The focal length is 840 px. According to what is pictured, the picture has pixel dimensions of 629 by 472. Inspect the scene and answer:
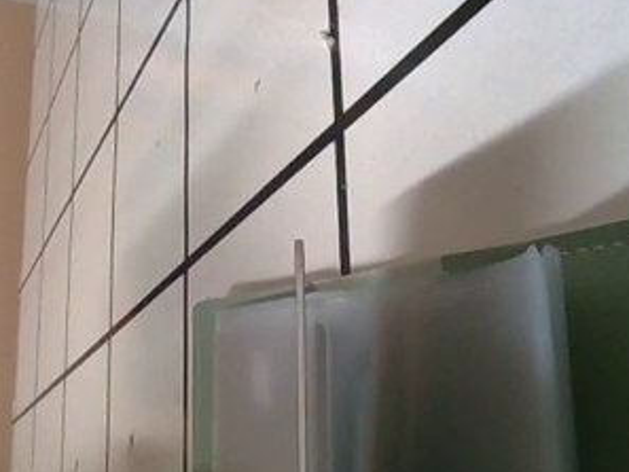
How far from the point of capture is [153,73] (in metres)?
0.322

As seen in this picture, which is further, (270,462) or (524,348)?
(270,462)

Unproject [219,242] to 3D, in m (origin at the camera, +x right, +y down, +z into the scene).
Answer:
(-0.027, 0.002, 0.234)

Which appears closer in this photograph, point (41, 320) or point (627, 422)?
point (627, 422)

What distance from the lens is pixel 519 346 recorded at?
11.2 cm

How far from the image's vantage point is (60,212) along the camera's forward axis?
1.613ft

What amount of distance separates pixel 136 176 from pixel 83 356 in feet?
0.360

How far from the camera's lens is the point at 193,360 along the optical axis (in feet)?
0.798

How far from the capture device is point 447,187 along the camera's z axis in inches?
5.42

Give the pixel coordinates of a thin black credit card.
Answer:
(303, 420)

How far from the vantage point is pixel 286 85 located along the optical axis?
204mm

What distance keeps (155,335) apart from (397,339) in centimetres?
15.7

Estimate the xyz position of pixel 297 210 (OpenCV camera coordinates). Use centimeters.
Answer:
(-0.4, -0.5, 18.9)

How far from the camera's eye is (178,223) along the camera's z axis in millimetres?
272

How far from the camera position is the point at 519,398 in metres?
0.110

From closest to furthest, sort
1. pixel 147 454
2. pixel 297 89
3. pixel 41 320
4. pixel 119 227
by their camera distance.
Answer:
1. pixel 297 89
2. pixel 147 454
3. pixel 119 227
4. pixel 41 320

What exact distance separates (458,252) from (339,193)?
0.145ft

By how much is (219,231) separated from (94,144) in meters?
0.202
